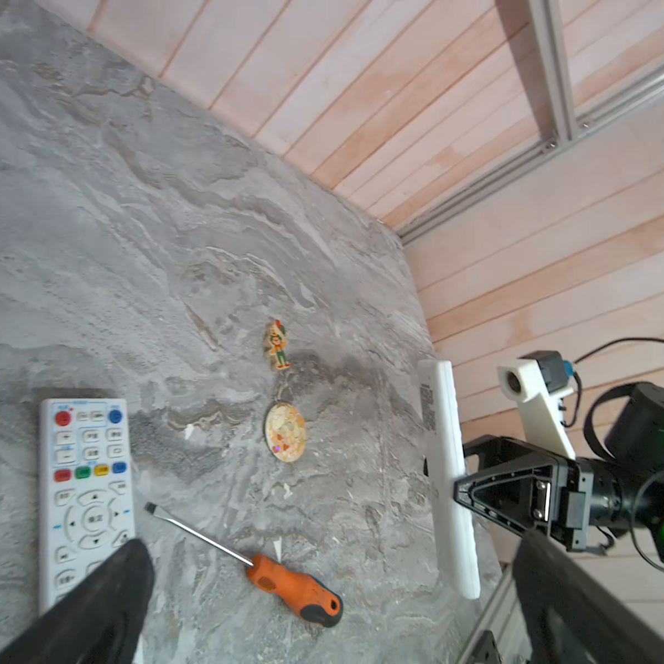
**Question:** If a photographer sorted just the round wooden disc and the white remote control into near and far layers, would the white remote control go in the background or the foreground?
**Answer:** The foreground

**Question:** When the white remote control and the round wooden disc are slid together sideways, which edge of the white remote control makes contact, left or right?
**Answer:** Right

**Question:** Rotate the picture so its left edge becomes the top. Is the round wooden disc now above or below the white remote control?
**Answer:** Below

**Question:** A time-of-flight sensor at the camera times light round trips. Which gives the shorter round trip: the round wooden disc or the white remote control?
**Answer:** The white remote control

